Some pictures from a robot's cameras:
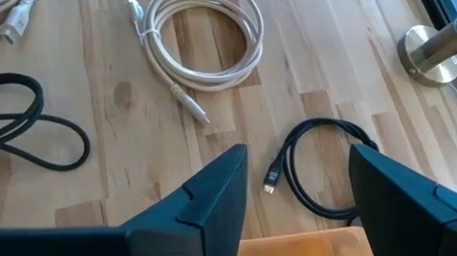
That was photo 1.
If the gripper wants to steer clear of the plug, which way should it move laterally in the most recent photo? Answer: right
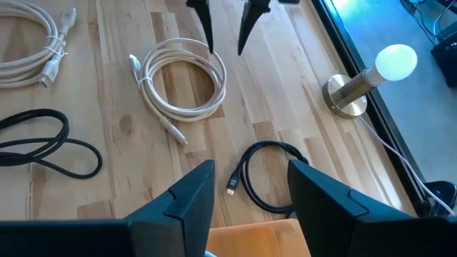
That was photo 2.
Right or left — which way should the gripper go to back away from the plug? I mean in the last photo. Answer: right
